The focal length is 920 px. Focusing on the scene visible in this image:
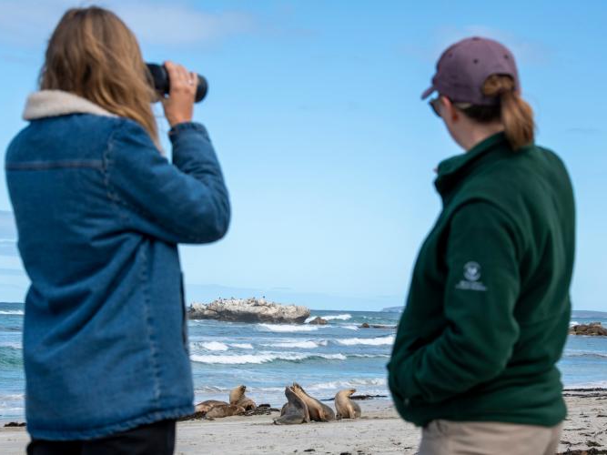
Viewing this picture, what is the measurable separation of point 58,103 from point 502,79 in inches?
43.8

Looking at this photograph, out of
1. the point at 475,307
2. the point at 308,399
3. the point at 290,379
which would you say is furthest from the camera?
the point at 290,379

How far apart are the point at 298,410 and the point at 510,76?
906cm

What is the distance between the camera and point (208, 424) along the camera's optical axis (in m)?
11.0

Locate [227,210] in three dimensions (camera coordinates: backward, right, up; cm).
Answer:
(-233, -19, 4)

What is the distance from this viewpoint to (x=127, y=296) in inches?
86.1

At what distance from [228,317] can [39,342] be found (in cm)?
5750

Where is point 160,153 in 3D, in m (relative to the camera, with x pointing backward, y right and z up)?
(-2.28, -0.36, 0.18)

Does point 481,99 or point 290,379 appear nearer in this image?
point 481,99

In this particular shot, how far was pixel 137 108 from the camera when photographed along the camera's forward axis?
233 centimetres

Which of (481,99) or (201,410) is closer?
(481,99)

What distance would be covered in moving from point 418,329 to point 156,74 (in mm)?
977

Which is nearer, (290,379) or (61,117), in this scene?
(61,117)

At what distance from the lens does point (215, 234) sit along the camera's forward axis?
90.4 inches

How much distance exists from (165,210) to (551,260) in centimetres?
94

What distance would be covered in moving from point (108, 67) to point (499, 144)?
0.99 meters

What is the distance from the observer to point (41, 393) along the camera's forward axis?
2.24 m

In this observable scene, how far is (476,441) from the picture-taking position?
2.22 meters

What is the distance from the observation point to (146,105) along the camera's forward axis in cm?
235

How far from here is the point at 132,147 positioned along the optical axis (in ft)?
7.28

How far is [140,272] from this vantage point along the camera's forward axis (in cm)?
221

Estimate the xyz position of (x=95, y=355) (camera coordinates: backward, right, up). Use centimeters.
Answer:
(-217, -49, -30)

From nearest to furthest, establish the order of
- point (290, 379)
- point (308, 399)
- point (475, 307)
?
point (475, 307), point (308, 399), point (290, 379)
